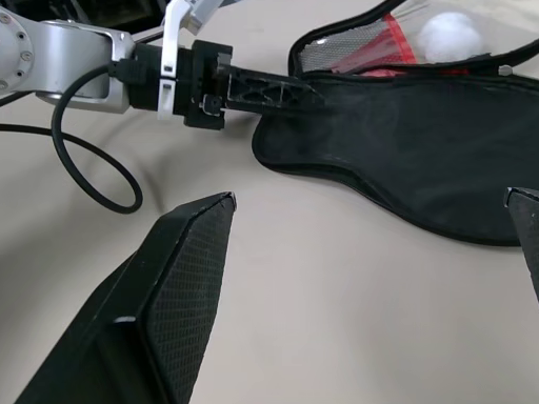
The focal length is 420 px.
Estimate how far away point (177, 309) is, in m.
0.069
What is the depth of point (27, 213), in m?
0.327
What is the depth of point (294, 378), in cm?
20.9
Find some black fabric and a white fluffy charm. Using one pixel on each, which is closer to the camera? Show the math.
Black fabric: at (435, 149), depth ≈ 30.9 cm
White fluffy charm: at (450, 38), depth ≈ 41.8 cm
Comparison: 30.9 < 41.8
Closer: black fabric
